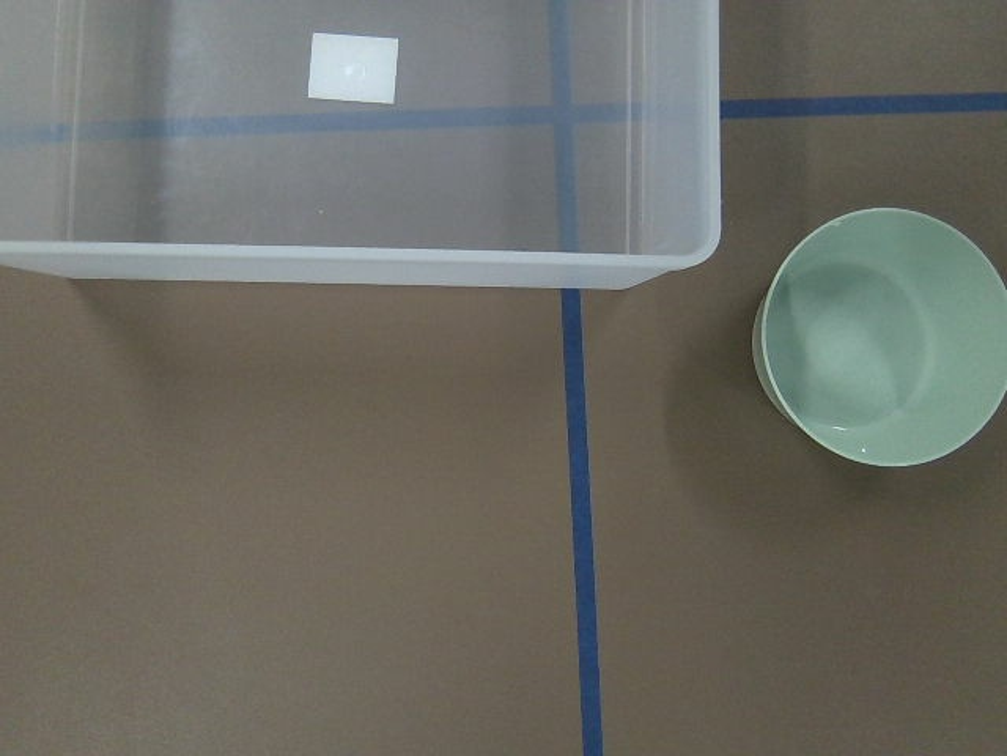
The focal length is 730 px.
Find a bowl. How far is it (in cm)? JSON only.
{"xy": [878, 337], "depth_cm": 38.7}
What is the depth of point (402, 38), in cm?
38.7
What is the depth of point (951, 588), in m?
0.380
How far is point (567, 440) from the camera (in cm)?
38.0
